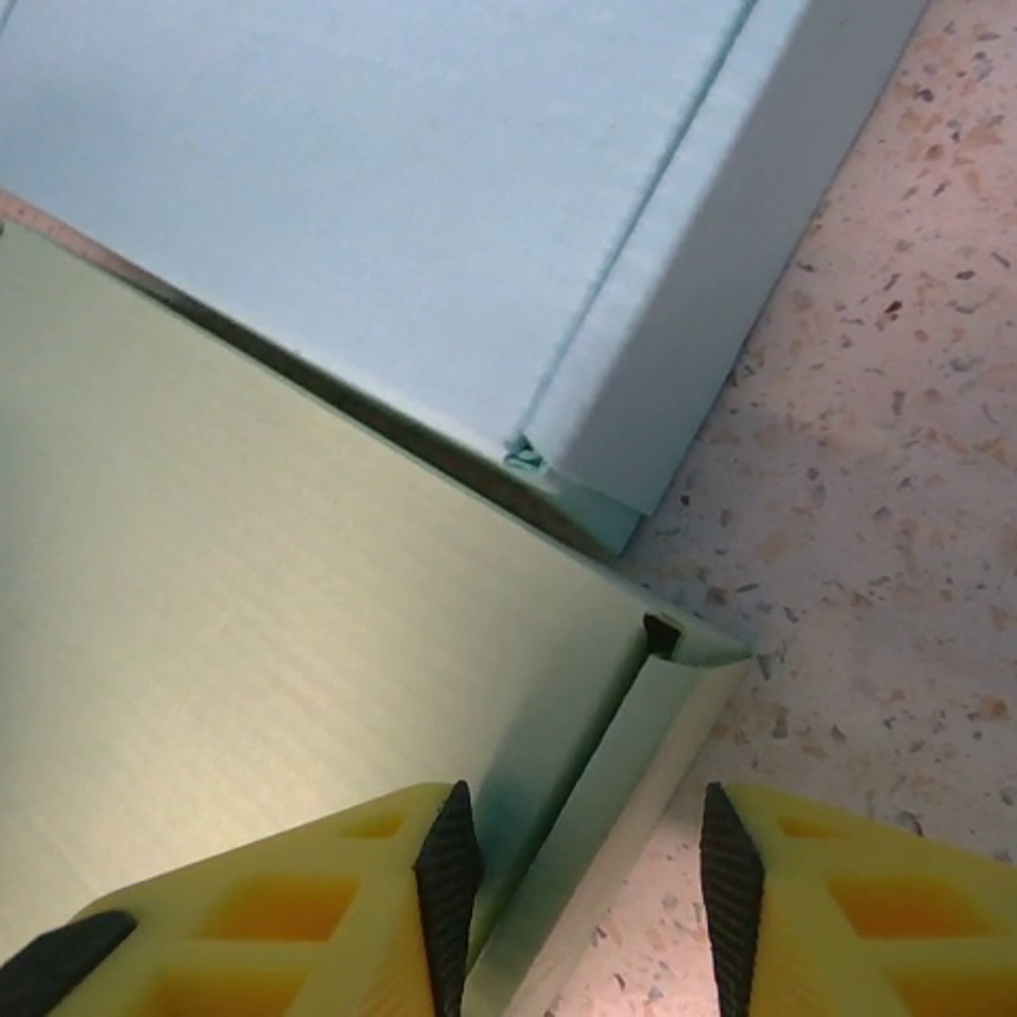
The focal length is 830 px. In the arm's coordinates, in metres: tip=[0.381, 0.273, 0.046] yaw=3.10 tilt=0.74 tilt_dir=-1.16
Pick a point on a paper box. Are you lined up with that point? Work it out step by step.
Paper box: at (518, 217)
Where the gripper would land if lowered straight down: (590, 823)
Error right in the image ~ -0.005 m
Error up in the image ~ 0.072 m
Image right, in the arm's axes = (cos(yaw), sin(yaw)) = (cos(3.10), sin(3.10)) = (-0.999, 0.042)
Image up, in the arm's axes = (-sin(yaw), cos(yaw)) = (-0.042, -0.999)
Move = error right * image right + error up * image up = -0.005 * (-0.999, 0.042) + 0.072 * (-0.042, -0.999) = (0.002, -0.072) m
New position = tip + move = (0.381, 0.273) + (0.002, -0.072) = (0.383, 0.201) m
Length of the move = sqrt(0.002**2 + (-0.072)**2) = 0.072 m
Lined up (within 0.02 m)? 0.072 >= 0.02, so no
